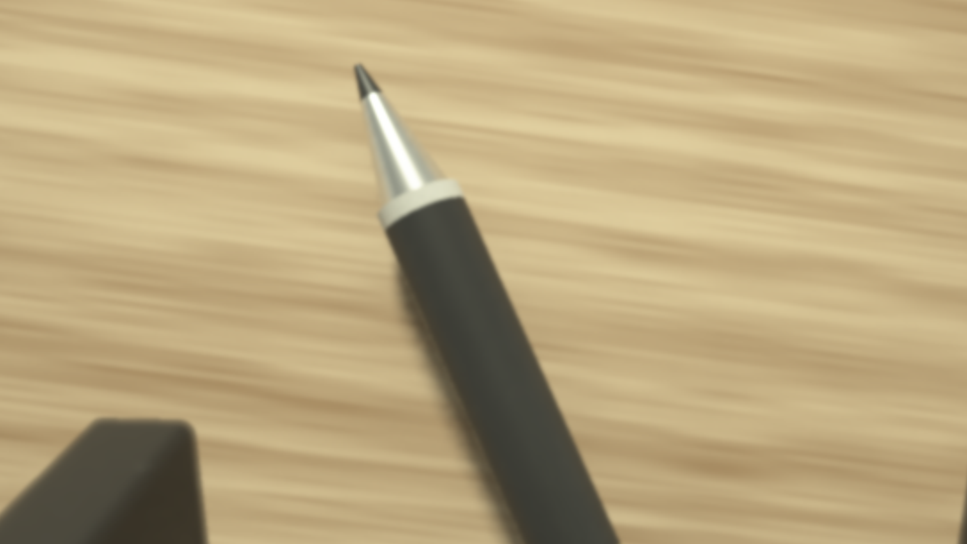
- lens-to-point (614, 324) distance: 21.3 cm
- gripper nearer the marker @ (500, 384) vs point (551, 287): The marker @ (500, 384)
- point (614, 324) offset from gripper (L/R): Right: 0.5 cm
